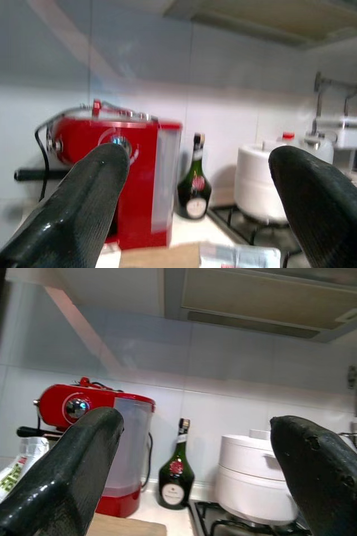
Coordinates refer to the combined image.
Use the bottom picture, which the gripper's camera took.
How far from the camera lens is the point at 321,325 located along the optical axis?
2.190 feet

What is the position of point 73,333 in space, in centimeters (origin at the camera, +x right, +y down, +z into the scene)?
(-32.1, -20.0, 69.7)

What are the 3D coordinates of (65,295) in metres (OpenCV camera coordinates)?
(-0.350, -0.320, 0.703)

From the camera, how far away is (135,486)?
20.64 inches

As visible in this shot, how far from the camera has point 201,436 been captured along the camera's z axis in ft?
2.287

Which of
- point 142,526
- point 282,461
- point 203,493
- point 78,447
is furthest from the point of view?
point 203,493

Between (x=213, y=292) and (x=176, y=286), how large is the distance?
92 mm

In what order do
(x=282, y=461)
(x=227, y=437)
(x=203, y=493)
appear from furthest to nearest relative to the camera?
(x=203, y=493), (x=227, y=437), (x=282, y=461)

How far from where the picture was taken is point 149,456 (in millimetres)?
665

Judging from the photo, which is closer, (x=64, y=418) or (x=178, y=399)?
(x=64, y=418)

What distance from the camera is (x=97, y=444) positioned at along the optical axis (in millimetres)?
71

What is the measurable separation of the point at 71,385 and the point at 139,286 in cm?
29.9

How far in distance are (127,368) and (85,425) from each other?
65.2 cm

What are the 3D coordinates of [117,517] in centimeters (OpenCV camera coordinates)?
(-12.6, 25.2, 47.6)

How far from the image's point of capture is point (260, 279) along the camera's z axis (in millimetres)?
492

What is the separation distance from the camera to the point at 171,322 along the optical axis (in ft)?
2.382

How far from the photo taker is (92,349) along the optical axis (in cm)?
69.9

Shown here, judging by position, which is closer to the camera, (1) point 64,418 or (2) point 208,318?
(1) point 64,418

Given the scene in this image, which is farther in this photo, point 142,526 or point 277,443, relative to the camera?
point 142,526

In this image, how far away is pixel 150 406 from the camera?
55.1 centimetres

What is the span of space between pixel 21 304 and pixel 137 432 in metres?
0.557

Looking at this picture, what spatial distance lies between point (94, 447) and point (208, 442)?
651 millimetres

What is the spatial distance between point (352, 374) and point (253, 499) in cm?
61.1
